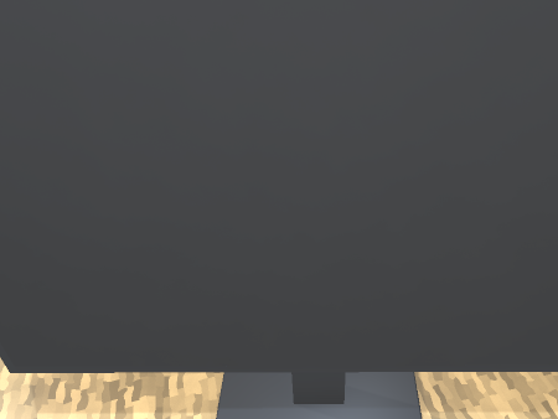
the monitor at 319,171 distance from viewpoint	37.5 centimetres
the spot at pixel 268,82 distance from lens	33.9 centimetres
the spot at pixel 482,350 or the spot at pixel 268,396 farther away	the spot at pixel 268,396
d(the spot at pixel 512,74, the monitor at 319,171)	14.0 centimetres
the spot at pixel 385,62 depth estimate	32.6 centimetres
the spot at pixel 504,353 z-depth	47.9 centimetres
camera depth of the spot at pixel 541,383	57.0 centimetres
